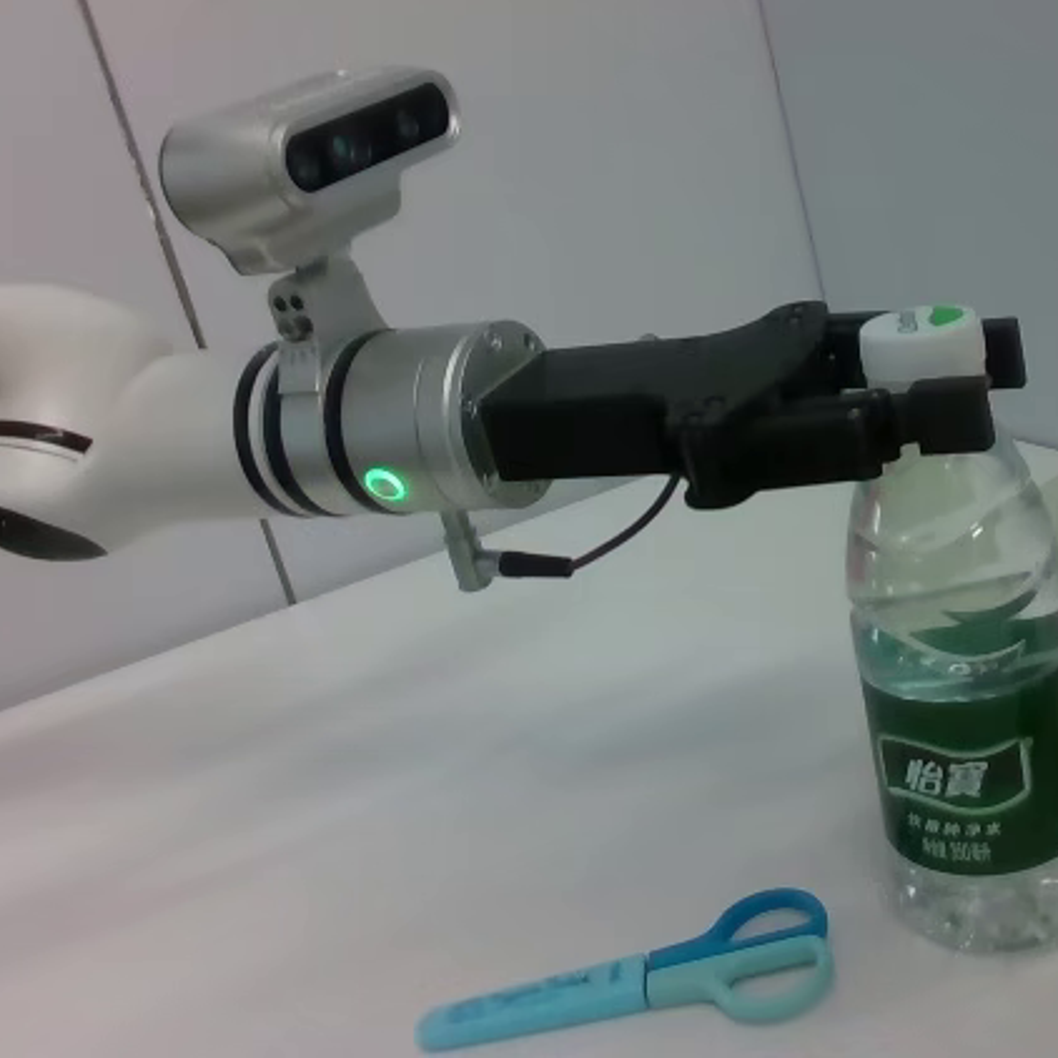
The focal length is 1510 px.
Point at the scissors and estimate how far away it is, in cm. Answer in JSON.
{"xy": [703, 968], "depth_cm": 43.1}
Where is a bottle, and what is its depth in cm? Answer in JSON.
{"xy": [953, 567], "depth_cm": 39.3}
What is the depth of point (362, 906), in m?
0.522
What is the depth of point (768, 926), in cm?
45.5
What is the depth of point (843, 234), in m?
0.936
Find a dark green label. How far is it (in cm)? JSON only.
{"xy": [981, 775], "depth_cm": 39.9}
